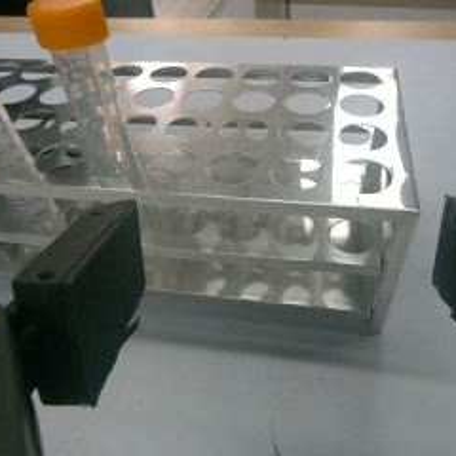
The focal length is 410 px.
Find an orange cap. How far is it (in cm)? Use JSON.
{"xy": [69, 21], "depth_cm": 11.7}
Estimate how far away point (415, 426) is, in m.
0.154
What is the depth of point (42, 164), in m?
0.157
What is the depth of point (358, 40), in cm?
39.1
